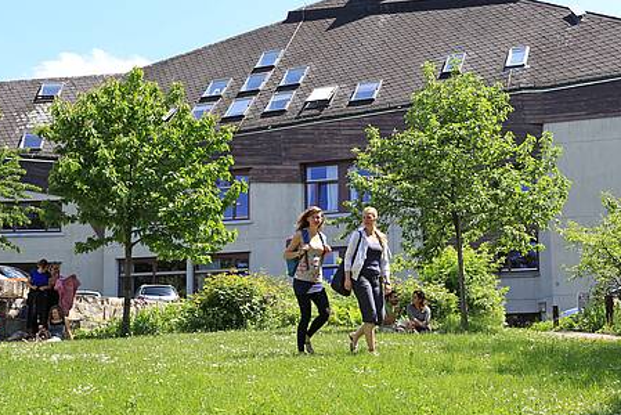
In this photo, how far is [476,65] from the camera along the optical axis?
39689 millimetres

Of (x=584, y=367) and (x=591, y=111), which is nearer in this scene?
(x=584, y=367)

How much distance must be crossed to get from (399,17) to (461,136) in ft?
84.2

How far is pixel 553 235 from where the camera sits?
3509 cm

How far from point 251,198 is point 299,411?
32.9m

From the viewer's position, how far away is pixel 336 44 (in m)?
45.5

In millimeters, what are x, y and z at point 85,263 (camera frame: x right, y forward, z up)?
(-10075, 42943, -2503)

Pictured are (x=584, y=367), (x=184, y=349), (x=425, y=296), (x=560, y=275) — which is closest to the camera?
(x=584, y=367)

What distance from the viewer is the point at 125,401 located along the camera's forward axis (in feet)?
28.0

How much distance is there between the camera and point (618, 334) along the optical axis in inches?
856

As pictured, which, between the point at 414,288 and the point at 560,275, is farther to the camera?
the point at 560,275

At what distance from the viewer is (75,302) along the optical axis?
2514 centimetres

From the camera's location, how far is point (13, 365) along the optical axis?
1144cm

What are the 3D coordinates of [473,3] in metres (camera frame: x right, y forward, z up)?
(7.76, 45.48, 9.70)

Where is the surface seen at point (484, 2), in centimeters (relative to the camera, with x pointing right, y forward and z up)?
(826, 4531, 973)

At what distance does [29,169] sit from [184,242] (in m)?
20.5

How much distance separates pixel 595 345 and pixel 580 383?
483 centimetres

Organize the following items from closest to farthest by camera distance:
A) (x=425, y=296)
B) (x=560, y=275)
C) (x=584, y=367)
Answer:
(x=584, y=367)
(x=425, y=296)
(x=560, y=275)

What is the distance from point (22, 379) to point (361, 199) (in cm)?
1659

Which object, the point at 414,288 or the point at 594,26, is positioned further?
the point at 594,26

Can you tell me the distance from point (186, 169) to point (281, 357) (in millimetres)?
12924

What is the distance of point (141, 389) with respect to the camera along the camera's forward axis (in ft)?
30.5

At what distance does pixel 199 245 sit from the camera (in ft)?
81.4
